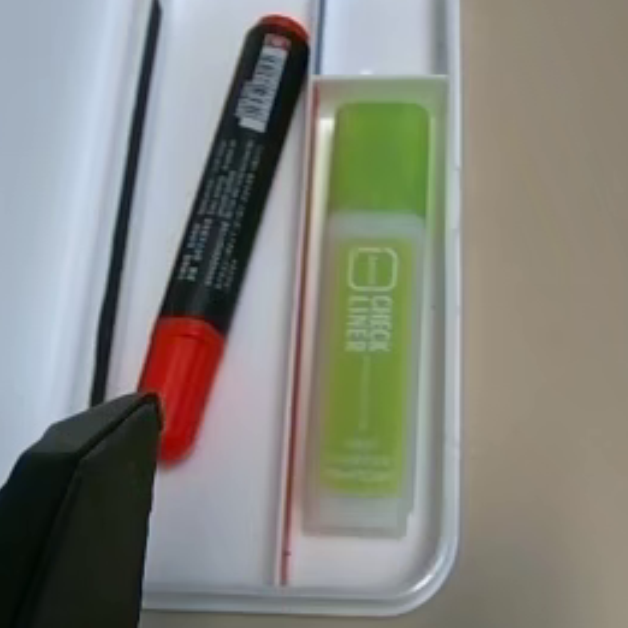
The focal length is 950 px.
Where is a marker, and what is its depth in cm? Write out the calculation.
Location: (191, 333)
Endpoints: (185, 227), (252, 247)
Span in pixels = √((252 − 185)² + (247 − 227)²) = 70 px
Physical span ≈ 1.7 cm
Distance = focal length × physical span ÷ span in pixels = 950 × 1.7 ÷ 70 = 23.1 cm
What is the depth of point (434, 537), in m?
0.21
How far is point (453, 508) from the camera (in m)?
0.21
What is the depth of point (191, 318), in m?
0.22
